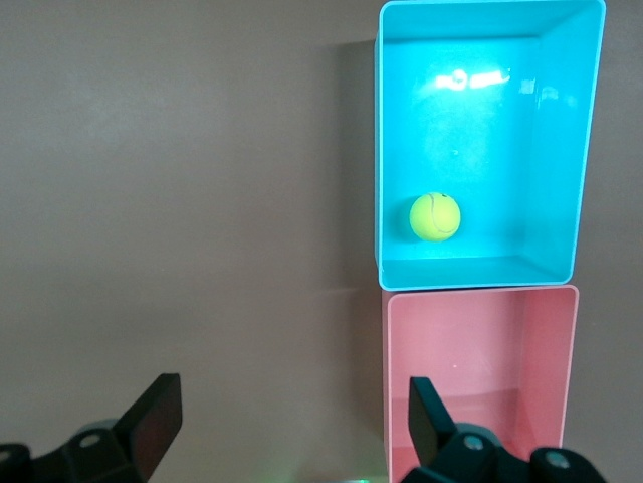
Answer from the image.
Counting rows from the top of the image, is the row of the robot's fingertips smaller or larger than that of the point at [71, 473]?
smaller
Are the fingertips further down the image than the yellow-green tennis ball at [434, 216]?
yes
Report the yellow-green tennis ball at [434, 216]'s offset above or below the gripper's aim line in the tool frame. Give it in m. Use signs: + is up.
0.054
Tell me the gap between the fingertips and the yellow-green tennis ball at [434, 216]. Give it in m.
0.377
